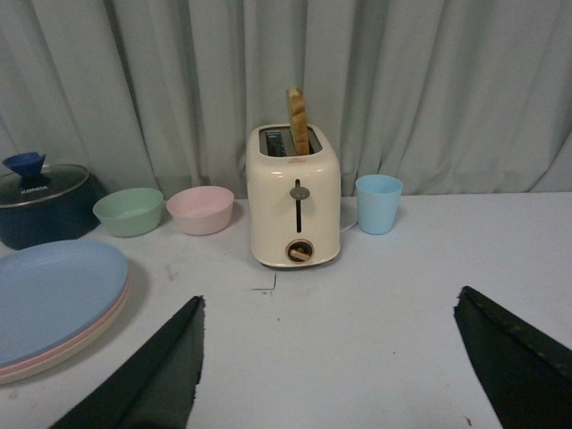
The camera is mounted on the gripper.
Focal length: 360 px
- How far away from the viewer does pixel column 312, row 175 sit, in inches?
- 17.9 in.
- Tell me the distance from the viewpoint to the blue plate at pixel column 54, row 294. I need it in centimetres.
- 48.1 cm.
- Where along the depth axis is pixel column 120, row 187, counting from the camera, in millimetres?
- 703 mm.
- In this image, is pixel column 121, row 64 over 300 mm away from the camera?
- Yes.
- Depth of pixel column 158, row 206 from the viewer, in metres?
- 0.628 m.
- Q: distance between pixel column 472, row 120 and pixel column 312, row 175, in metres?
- 0.361 m.
